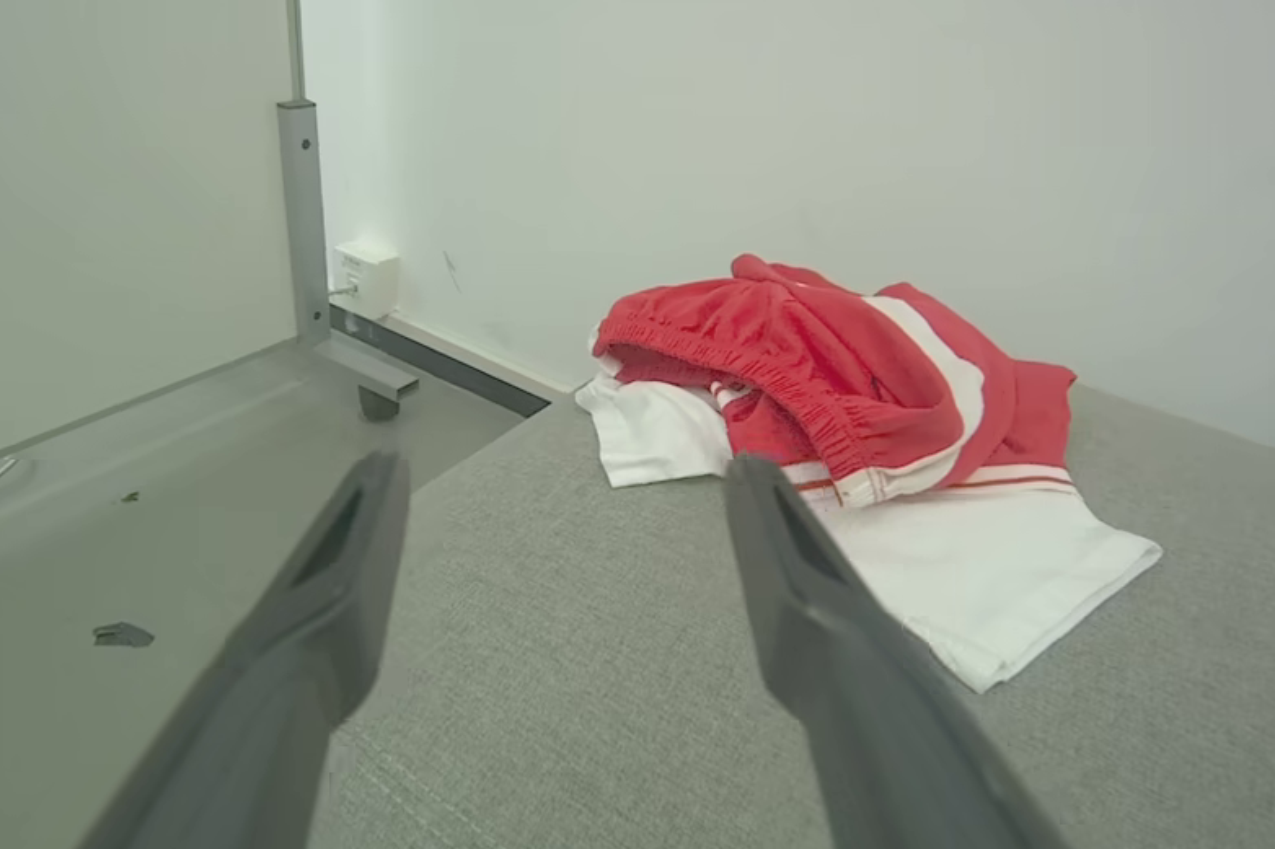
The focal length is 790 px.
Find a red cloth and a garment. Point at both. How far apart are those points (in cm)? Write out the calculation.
Red cloth: at (910, 417), depth ≈ 31.8 cm
Garment: at (802, 373), depth ≈ 37.2 cm
Offset in the image plane ≈ 3.4 cm
Depth offset = 37.2 - 31.8 = 5.4 cm
Distance = sqrt(offset in the image plane^2 + depth offset^2) = sqrt(3.4^2 + 5.4^2) = 6.4 cm
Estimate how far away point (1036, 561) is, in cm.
32.9
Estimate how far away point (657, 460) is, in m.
0.382
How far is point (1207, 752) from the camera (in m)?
0.261
